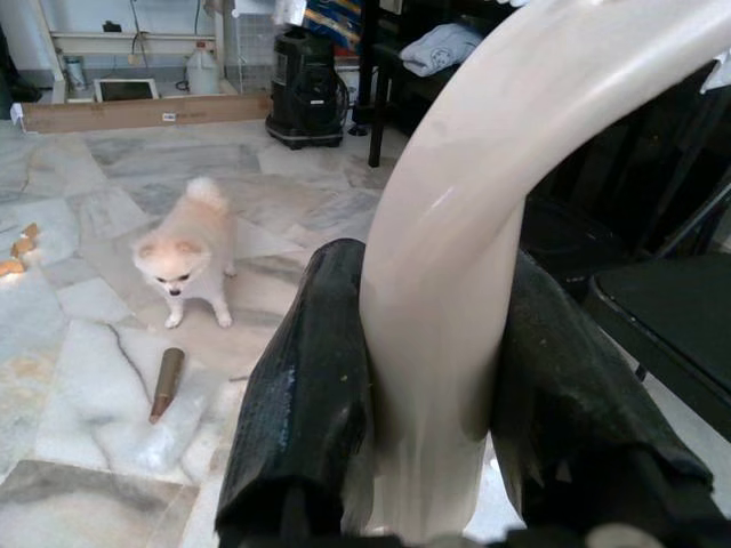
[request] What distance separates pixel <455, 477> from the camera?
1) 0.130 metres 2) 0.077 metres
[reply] 2
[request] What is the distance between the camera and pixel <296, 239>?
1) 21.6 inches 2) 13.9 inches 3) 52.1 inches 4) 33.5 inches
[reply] 3
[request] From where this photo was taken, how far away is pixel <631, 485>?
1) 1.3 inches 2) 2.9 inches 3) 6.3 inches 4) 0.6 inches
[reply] 2
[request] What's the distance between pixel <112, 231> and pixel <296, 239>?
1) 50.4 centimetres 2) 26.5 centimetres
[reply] 1
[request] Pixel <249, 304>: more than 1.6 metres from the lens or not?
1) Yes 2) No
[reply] 2
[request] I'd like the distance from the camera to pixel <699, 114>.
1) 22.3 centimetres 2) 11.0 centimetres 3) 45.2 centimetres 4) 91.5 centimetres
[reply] 4
